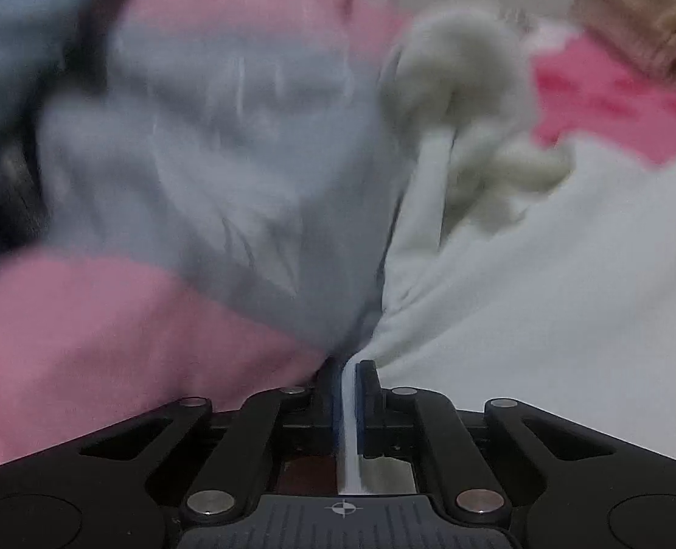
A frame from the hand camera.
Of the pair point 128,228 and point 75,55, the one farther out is point 75,55.
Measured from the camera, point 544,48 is 438 mm away.
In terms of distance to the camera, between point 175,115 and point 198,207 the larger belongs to point 175,115.
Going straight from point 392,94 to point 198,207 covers 105 mm.
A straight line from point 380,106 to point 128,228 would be 118 mm long.
